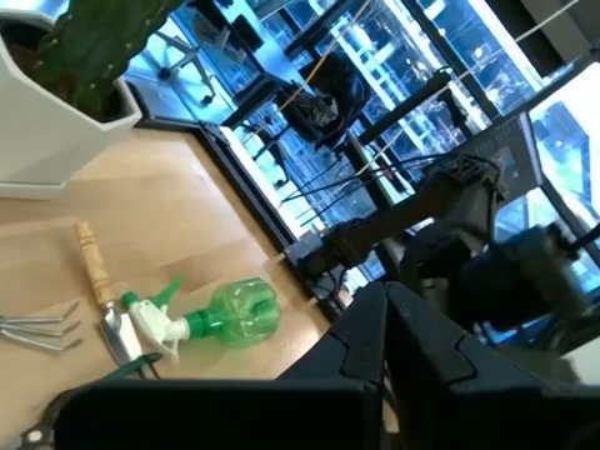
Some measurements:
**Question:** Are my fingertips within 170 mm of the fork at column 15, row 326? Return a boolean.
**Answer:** False

